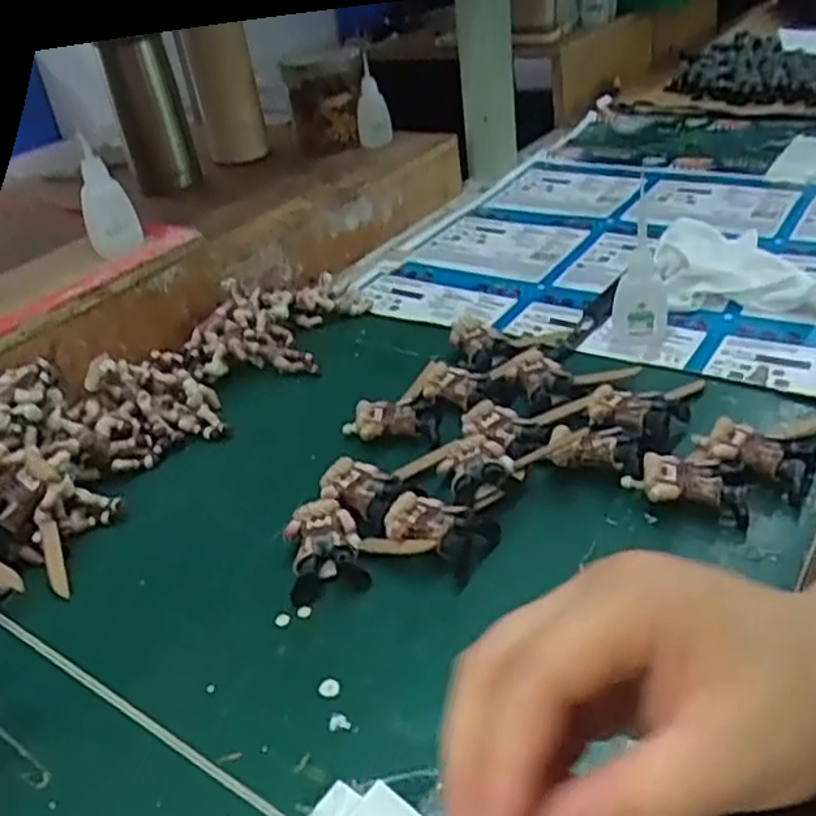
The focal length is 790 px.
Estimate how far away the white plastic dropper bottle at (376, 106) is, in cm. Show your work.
Opposite edges: (364, 51), (378, 148)
Real size ≈ 10.0 cm
Apparent size = √((378 − 364)² + (148 − 51)²) = 98 px
Distance from the camera = focal length × real size ÷ apparent size = 790 × 10.0 ÷ 98 = 80.6 cm
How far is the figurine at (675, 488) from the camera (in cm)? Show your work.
Opposite edges: (621, 479), (749, 518)
Real size ≈ 6.9 cm
Apparent size = √((749 − 621)² + (518 − 479)²) = 134 px
Distance from the camera = focal length × real size ÷ apparent size = 790 × 6.9 ÷ 134 = 40.7 cm
